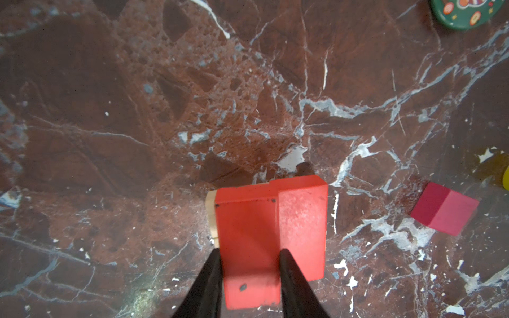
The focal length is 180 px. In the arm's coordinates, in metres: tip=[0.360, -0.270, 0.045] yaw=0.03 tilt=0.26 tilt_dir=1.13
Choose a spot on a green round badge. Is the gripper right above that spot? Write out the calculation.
Green round badge: pixel (462, 14)
Going straight down, the gripper lands at: (252, 261)
Offset right in the picture ≈ 0.125 m
Offset up in the picture ≈ 0.123 m
Picture right, in the arm's axes = (cos(yaw), sin(yaw)) = (cos(0.03), sin(0.03)) = (1.000, 0.030)
Picture up, in the arm's axes = (-sin(yaw), cos(yaw)) = (-0.030, 1.000)
Move = offset right · picture right + offset up · picture up = 0.125 · (1.000, 0.030) + 0.123 · (-0.030, 1.000) = (0.121, 0.127) m
New position = tip + move = (0.360, -0.270) + (0.121, 0.127) = (0.481, -0.143) m
Length of the move = √(0.121² + 0.127²) = 0.175 m
Lined up (within 0.02 m)? 0.175 ≥ 0.02, so no
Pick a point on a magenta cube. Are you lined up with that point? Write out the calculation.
Magenta cube: pixel (444, 209)
Going straight down, the gripper lands at: (252, 261)
Offset right in the picture ≈ 0.142 m
Offset up in the picture ≈ 0.009 m
Picture right, in the arm's axes = (cos(yaw), sin(yaw)) = (cos(0.03), sin(0.03)) = (1.000, 0.030)
Picture up, in the arm's axes = (-sin(yaw), cos(yaw)) = (-0.030, 1.000)
Move = offset right · picture right + offset up · picture up = 0.142 · (1.000, 0.030) + 0.009 · (-0.030, 1.000) = (0.142, 0.013) m
New position = tip + move = (0.360, -0.270) + (0.142, 0.013) = (0.502, -0.257) m
Length of the move = √(0.142² + 0.013²) = 0.143 m
Lined up (within 0.02 m)? 0.143 ≥ 0.02, so no
